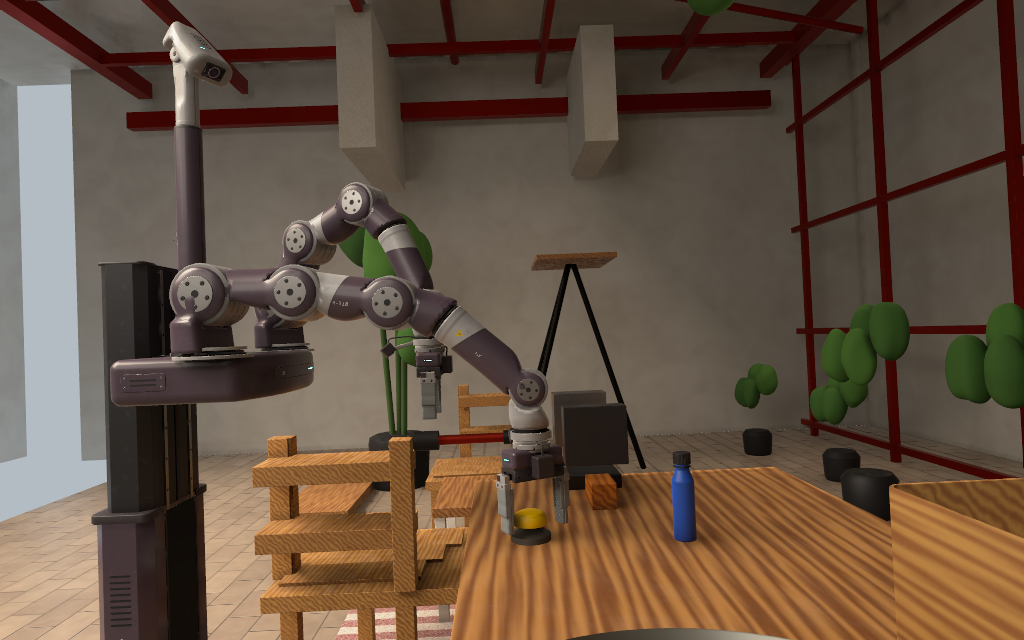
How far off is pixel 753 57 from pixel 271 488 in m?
7.288

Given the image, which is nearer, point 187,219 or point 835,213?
point 187,219

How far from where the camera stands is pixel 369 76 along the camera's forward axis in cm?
540.2

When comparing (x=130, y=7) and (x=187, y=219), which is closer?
(x=187, y=219)

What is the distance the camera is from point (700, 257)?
733.8cm

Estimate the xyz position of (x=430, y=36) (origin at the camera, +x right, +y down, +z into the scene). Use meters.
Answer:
(-0.854, -2.972, 6.810)

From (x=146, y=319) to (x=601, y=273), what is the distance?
6344 mm

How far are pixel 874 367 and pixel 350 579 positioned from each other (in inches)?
128.97

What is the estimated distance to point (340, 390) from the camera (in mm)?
7230

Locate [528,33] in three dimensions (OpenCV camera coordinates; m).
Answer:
(0.174, -3.014, 6.835)

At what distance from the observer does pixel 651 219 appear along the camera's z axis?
24.071ft

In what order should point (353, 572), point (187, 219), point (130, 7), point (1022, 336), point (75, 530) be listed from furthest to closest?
point (130, 7) → point (75, 530) → point (1022, 336) → point (353, 572) → point (187, 219)

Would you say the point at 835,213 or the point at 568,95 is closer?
the point at 835,213

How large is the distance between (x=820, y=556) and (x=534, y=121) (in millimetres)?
6887

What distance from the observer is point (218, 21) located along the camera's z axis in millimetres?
6308

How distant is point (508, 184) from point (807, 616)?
6.824m

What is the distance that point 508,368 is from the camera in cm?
107.0

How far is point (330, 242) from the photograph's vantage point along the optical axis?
1.446 metres

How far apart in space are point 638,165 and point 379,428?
4.145m

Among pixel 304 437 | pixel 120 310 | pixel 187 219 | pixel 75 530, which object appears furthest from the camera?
pixel 304 437

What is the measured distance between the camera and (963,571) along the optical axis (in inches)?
21.35

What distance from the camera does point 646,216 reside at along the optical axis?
7337mm

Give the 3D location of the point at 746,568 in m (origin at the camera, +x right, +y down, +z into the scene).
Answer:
(0.333, 0.353, 0.922)
